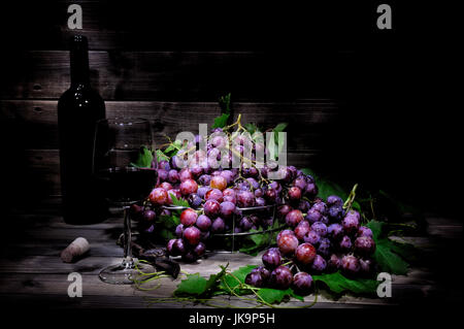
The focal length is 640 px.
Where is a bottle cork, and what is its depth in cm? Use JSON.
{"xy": [75, 250], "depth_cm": 88.1}
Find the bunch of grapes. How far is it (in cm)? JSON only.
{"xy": [316, 247], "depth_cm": 82.9}
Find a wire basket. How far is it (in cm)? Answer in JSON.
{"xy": [232, 233], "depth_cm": 89.1}
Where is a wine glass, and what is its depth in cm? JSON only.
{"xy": [124, 182], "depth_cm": 81.4}
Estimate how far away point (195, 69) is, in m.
1.17
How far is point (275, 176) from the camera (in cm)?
91.9
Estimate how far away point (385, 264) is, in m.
0.84
